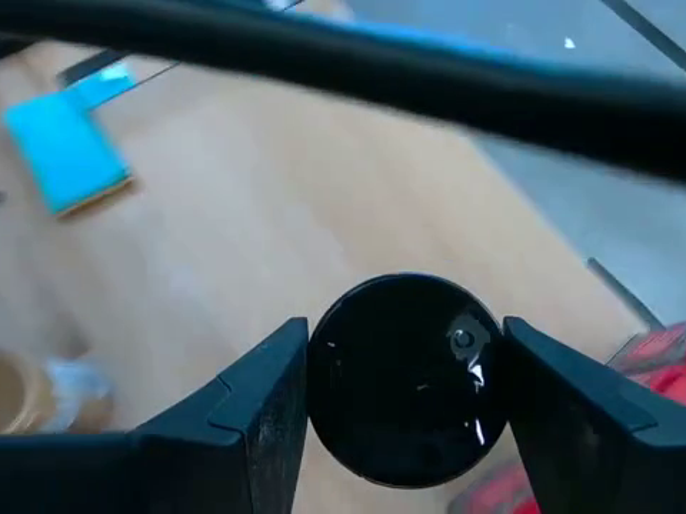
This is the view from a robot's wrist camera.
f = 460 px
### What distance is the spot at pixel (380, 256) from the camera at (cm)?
approximately 44.0 cm

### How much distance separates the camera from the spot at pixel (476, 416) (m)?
approximately 0.096 m

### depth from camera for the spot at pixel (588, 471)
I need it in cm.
approximately 6.6 cm

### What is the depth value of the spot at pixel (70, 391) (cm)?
approximately 32.8 cm

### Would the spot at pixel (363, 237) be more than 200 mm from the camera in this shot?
yes

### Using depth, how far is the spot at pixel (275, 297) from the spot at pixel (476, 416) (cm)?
approximately 34.1 cm

